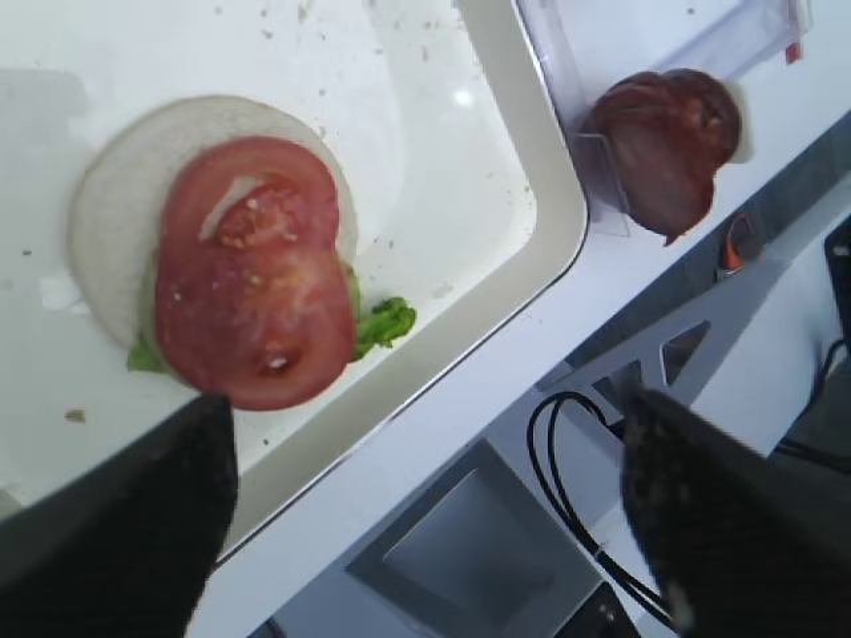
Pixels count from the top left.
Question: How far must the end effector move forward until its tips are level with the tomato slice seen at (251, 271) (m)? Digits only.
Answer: 0.101

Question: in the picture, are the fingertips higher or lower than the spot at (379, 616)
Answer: higher

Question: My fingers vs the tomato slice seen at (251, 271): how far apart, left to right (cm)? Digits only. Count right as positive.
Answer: -5.8

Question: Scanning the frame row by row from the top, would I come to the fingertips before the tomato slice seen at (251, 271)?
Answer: no

